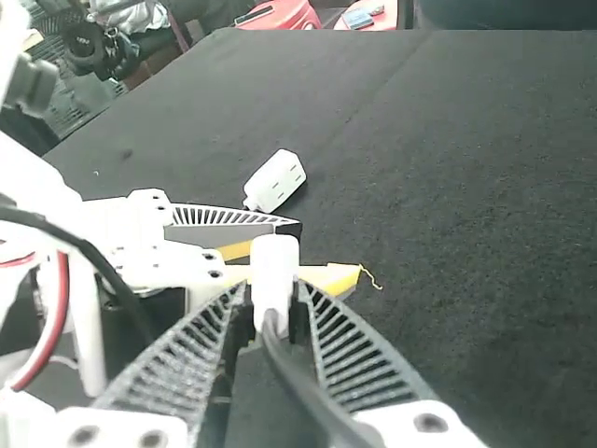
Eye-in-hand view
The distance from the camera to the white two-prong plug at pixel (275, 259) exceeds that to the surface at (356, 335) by 2.3 cm.
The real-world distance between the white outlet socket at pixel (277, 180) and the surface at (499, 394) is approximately 20.8 cm.
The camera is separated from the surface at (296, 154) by 37.2 cm.
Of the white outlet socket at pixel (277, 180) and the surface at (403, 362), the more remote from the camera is the white outlet socket at pixel (277, 180).
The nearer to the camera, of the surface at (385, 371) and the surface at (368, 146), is the surface at (385, 371).
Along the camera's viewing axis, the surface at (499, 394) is 19.7 cm out.
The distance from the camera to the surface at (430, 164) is 30.8 cm.
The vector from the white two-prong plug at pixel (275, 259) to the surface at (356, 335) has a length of 3.4 cm.
